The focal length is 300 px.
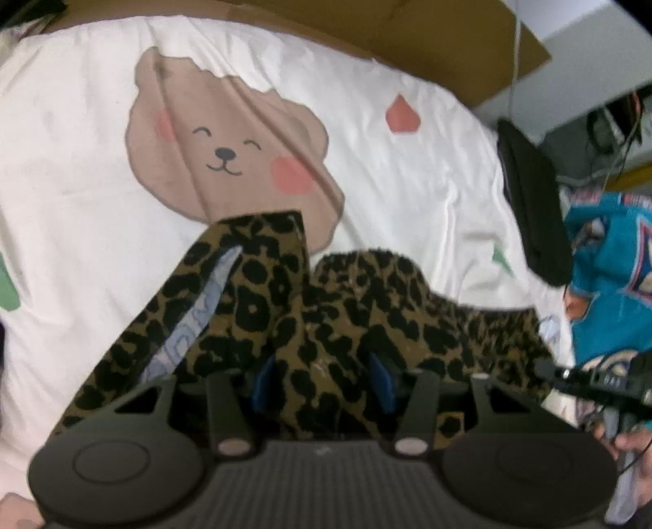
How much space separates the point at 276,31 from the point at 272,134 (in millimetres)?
215

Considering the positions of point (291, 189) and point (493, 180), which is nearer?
point (291, 189)

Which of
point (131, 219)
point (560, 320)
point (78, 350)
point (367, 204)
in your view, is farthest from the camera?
point (560, 320)

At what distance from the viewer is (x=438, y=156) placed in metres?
0.337

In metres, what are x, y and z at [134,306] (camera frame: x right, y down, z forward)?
(-0.115, 0.013, 0.155)

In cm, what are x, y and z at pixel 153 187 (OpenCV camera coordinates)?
(-11.6, -6.6, 17.1)

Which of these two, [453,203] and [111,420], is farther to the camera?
[453,203]

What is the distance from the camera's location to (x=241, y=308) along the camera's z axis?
16.1cm

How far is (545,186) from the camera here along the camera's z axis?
0.447m

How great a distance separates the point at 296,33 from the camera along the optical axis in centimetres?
29.8

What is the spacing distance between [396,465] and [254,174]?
0.212 m

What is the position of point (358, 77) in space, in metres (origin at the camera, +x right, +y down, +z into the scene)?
(0.041, -0.255, 0.303)

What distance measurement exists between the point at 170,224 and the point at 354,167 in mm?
173

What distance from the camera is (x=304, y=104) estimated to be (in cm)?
25.3

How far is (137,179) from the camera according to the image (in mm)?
166

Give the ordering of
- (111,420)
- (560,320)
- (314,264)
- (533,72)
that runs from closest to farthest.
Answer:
(111,420), (314,264), (533,72), (560,320)

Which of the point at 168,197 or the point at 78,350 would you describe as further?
the point at 168,197

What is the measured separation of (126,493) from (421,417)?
6.9cm

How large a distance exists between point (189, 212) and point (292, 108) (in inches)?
5.72

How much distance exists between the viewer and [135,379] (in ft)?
0.466

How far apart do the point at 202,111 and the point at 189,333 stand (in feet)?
0.567

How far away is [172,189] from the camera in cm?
17.8

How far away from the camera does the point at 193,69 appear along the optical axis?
0.199m
